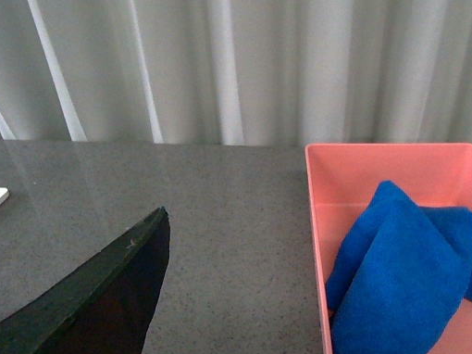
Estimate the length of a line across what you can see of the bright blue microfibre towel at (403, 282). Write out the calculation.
Physical size ~ 12.9 cm
Endpoints: (336, 258), (459, 302)
Size in the image = sqrt((459 - 336)**2 + (302 - 258)**2) = 131 px
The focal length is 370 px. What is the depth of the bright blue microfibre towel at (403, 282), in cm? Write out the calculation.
Depth = focal length * physical size / size in the image = 370 * 12.9 / 131 = 36.4 cm
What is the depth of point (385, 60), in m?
0.645
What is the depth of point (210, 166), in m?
0.663
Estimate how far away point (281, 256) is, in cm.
47.6
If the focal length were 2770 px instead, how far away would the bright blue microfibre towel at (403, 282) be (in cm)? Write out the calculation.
Depth = focal length * physical size / size in the image = 2770 * 12.9 / 131 = 272.8 cm
